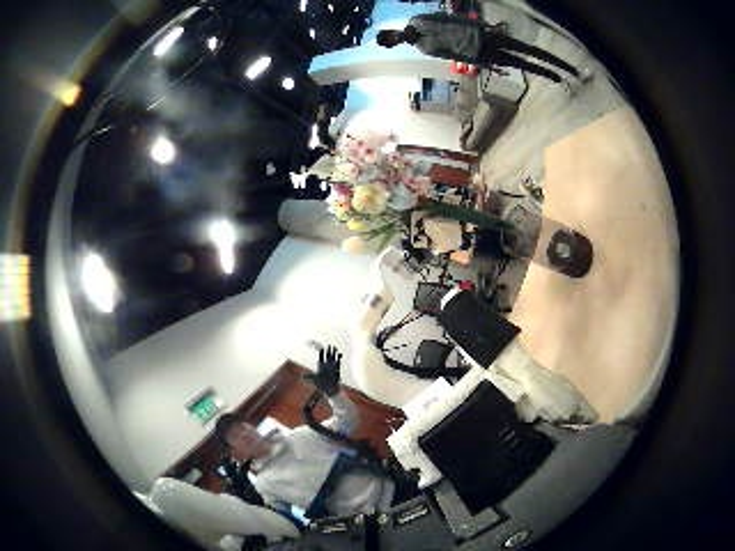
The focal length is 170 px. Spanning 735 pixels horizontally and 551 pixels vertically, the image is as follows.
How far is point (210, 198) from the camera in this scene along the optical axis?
5.622 ft

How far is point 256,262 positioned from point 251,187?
1.258m

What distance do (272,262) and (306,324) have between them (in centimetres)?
138.7

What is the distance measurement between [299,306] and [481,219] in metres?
2.299

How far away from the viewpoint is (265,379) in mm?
1318

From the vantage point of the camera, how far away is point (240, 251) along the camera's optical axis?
2376 mm

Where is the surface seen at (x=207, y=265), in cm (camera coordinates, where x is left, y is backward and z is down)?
(217.8, -194.1, -8.8)

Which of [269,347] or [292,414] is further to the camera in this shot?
[269,347]

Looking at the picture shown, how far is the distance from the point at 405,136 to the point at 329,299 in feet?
12.377

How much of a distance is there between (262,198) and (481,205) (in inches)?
116.91

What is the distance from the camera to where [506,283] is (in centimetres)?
168.7

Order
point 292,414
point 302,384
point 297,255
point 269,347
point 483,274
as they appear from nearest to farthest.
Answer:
point 292,414 → point 302,384 → point 269,347 → point 483,274 → point 297,255

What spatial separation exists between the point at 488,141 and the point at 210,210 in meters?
4.722

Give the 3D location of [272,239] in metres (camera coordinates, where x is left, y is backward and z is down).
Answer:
(1.614, -2.898, -0.570)

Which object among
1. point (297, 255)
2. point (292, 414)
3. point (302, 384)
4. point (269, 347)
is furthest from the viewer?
point (297, 255)

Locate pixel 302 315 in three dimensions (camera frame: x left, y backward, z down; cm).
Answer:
(78.7, -219.1, 58.8)

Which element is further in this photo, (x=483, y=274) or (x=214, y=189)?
(x=483, y=274)

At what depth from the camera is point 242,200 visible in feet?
7.147

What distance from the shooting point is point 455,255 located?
153.1 cm

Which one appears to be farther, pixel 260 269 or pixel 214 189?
pixel 260 269

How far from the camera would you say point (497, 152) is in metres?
2.061

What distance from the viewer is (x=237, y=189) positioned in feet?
6.706

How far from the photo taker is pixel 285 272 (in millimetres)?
2649
